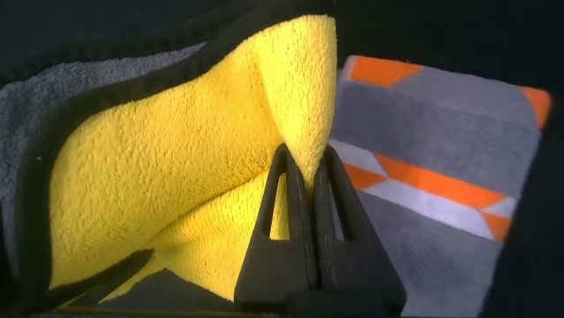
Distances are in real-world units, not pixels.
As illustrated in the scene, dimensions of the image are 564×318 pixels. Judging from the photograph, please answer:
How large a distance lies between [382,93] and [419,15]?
0.064m

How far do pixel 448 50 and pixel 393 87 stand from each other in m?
0.047

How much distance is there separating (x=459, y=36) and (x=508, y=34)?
32 mm

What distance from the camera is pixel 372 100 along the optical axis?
8.88 inches

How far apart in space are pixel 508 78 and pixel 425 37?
0.066 meters

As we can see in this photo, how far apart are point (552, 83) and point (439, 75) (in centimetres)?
7.3

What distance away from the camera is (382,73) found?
0.225 m

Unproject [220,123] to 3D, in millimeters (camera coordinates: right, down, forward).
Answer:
(-31, -17, 142)

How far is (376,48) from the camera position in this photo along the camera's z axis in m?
0.226

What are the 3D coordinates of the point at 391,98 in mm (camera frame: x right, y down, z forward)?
(85, -47, 223)

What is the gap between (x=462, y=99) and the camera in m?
0.216

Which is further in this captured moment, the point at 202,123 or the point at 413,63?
the point at 413,63

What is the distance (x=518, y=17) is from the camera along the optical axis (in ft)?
0.679

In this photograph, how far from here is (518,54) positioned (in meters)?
0.206

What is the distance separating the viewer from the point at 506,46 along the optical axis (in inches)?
8.18

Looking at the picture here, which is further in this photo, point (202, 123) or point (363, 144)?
point (363, 144)

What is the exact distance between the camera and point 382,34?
0.739 feet

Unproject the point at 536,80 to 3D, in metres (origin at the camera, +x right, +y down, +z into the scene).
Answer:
(0.180, -0.056, 0.203)

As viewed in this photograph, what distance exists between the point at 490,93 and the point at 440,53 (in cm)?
4.7

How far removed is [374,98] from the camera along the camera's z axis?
0.739ft
